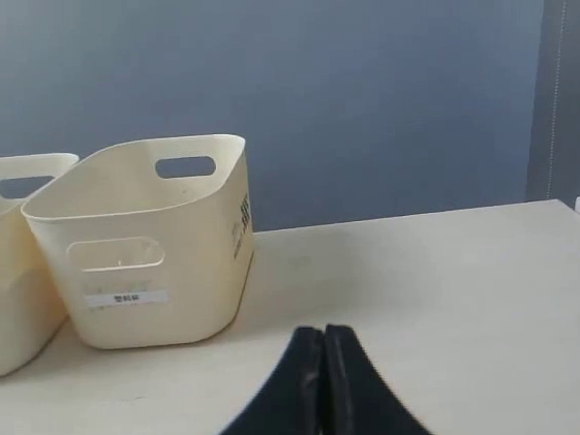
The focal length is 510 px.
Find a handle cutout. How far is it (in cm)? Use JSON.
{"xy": [123, 253], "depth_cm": 44.8}
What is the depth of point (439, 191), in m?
0.992
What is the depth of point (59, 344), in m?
0.501
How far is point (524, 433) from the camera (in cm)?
35.5
